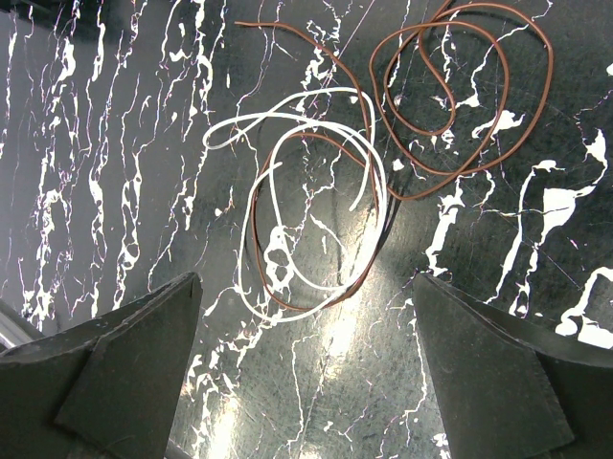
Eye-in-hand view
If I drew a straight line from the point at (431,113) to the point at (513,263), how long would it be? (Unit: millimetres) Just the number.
88

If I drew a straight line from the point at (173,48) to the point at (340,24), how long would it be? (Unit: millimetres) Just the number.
148

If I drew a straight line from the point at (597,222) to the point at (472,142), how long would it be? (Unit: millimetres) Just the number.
66

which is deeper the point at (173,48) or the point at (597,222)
point at (173,48)

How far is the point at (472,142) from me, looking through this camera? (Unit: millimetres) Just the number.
190

